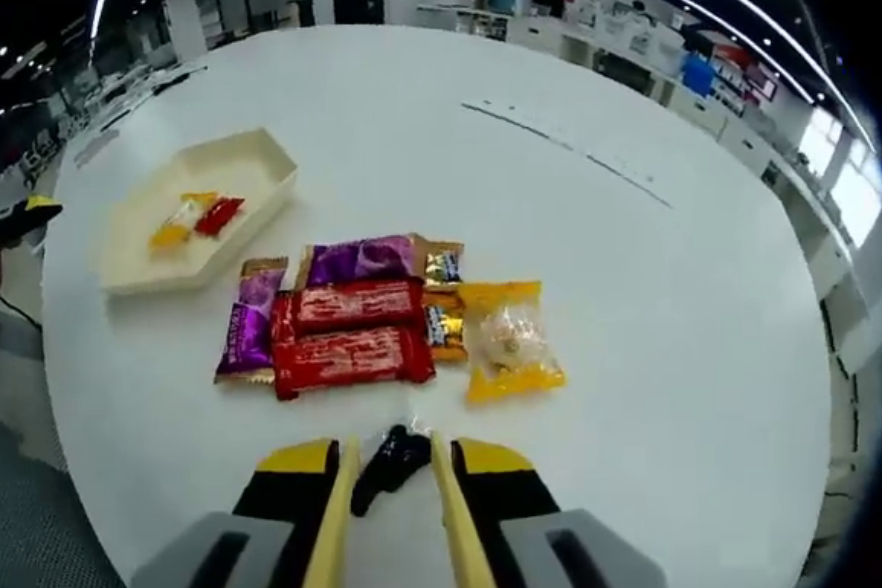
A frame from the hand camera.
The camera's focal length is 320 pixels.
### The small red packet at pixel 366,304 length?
around 7.3 centimeters

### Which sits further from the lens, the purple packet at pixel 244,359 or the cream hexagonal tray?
Farther: the cream hexagonal tray

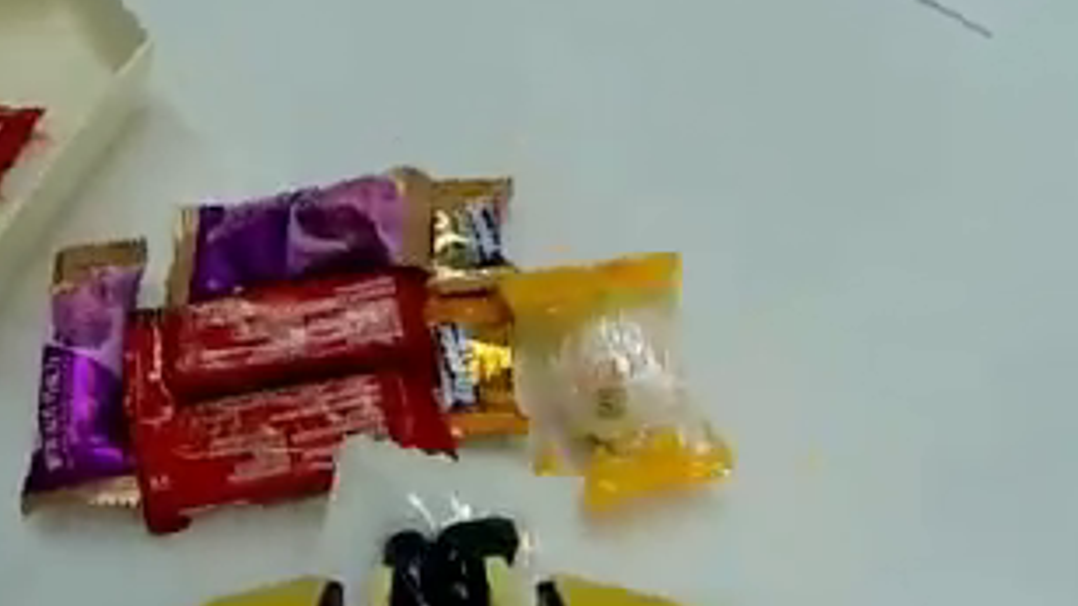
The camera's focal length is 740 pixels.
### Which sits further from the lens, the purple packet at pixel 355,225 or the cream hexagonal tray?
Farther: the cream hexagonal tray

